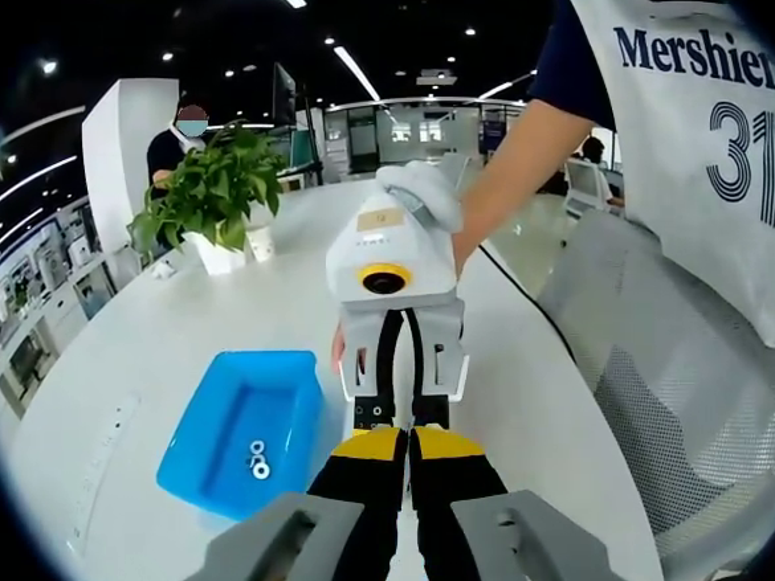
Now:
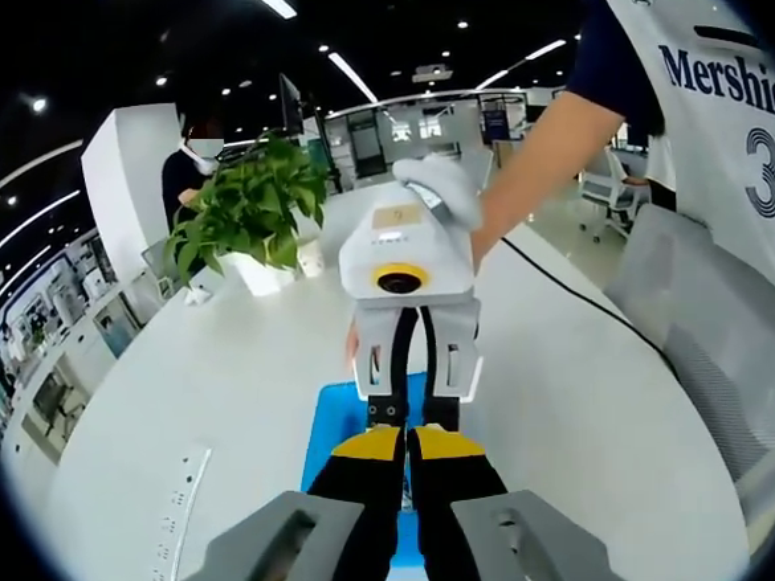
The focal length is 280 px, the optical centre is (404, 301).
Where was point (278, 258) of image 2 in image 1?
[228, 241]
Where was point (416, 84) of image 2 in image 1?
[420, 86]
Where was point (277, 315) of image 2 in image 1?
[221, 293]
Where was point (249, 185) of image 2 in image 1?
[209, 171]
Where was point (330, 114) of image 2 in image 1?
[331, 107]
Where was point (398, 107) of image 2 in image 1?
[400, 108]
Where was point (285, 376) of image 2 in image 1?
[209, 346]
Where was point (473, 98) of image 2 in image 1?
[475, 107]
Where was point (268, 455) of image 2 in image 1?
[176, 410]
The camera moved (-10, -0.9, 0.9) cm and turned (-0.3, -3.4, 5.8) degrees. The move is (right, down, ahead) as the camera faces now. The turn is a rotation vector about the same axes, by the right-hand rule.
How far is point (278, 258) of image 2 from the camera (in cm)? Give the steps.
In image 1: (228, 241)
Lens distortion: too large to triangulate
Depth ≈ 49.3 cm
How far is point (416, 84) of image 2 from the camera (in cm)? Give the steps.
In image 1: (420, 86)
Lens distortion: too large to triangulate
Depth ≈ 429.3 cm
